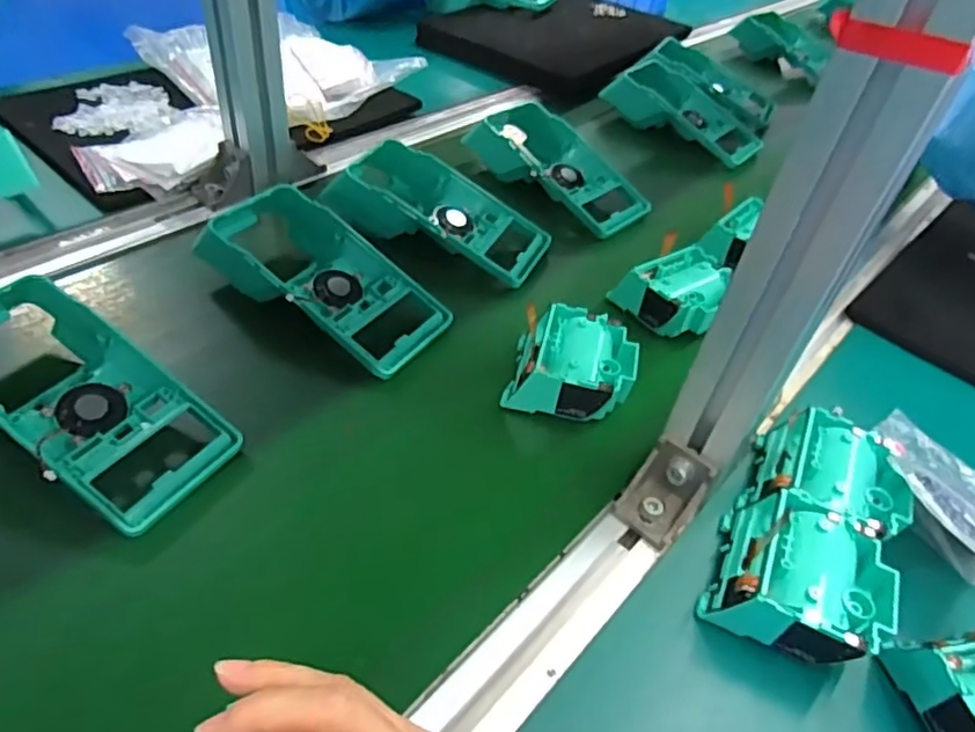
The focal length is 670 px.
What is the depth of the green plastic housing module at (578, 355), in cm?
45.4
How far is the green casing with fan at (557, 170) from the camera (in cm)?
66.0
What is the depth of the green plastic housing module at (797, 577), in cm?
34.7
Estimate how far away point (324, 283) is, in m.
0.46
